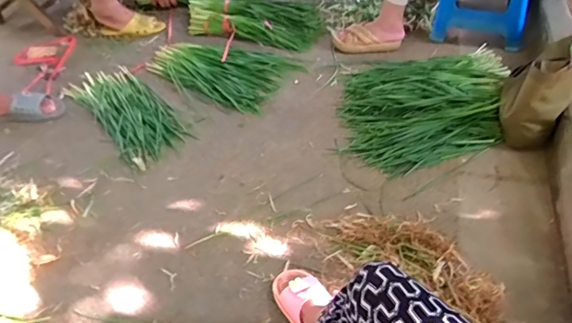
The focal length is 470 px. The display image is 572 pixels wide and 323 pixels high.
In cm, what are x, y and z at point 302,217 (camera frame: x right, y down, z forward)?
(4.2, 13.7, 115.7)

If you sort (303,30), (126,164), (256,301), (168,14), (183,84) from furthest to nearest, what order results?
(168,14), (303,30), (183,84), (126,164), (256,301)

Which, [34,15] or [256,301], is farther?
[34,15]

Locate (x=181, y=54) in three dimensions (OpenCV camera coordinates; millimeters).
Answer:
(-353, -362, 1620)

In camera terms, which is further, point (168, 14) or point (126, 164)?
point (168, 14)

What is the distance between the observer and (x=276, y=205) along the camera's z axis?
4.073 feet

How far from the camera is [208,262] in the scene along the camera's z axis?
1.098 m

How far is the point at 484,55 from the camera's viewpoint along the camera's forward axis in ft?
4.684

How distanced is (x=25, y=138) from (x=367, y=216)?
3.404 feet

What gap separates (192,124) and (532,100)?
0.942m

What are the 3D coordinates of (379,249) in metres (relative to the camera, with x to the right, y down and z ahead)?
(0.213, 0.199, 1.059)

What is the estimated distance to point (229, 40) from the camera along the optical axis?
1.655 meters

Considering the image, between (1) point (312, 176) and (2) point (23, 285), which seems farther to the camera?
(1) point (312, 176)

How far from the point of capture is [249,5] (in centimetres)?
175.9

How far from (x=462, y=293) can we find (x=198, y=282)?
57.1 cm

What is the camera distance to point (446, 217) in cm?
113.0

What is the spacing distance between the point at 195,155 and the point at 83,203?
0.309 meters

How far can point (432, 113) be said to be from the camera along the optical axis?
1301 mm

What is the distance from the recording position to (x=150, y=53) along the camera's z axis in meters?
1.694

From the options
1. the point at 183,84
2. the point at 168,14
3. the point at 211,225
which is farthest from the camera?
the point at 168,14

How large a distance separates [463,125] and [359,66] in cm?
41.8

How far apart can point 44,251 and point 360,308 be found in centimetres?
86.8

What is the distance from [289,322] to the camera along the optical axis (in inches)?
38.31
